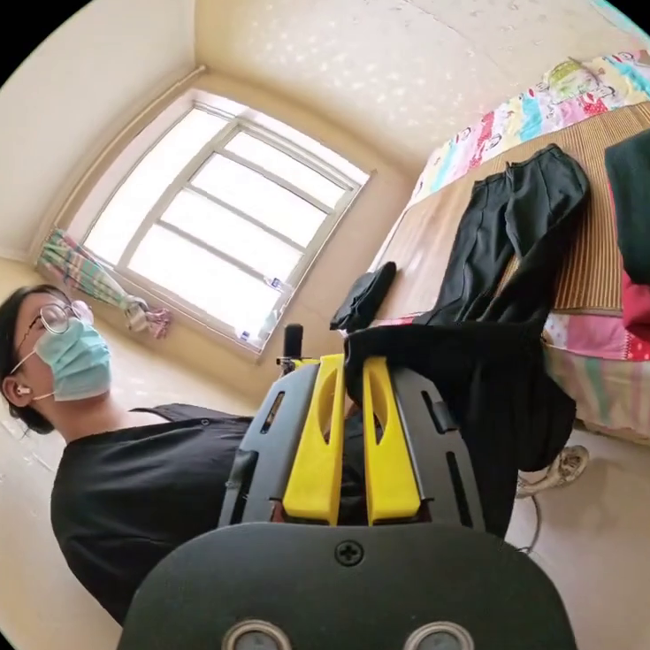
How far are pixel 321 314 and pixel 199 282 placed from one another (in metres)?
1.101

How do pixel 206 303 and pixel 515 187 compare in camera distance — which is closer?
pixel 515 187

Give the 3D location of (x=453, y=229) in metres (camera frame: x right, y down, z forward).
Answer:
(0.500, -0.399, 0.883)

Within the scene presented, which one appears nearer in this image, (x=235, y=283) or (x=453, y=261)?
(x=453, y=261)

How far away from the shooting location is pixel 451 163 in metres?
1.295

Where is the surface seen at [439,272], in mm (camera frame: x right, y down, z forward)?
(396, -194, 812)

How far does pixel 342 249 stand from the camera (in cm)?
202.5

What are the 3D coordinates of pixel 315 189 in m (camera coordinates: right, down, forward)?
(-0.116, -1.319, 2.263)

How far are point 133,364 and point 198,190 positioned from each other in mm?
1671

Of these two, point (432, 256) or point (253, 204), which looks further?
point (253, 204)

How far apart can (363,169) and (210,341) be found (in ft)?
6.575

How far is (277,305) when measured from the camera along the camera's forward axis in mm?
2053

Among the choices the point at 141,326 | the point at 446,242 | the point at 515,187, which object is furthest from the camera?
the point at 141,326

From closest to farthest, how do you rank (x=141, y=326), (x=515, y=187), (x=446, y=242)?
(x=515, y=187), (x=446, y=242), (x=141, y=326)

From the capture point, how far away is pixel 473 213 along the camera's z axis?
2.453 feet

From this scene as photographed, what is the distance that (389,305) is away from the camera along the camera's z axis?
1040mm

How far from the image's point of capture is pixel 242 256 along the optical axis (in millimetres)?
2100

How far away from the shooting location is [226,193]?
210.2 cm

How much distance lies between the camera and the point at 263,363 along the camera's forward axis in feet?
6.288

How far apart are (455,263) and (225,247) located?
193.8 cm

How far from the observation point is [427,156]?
6.099 ft

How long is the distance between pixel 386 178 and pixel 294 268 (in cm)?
122.1

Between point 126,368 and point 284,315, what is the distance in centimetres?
117.3
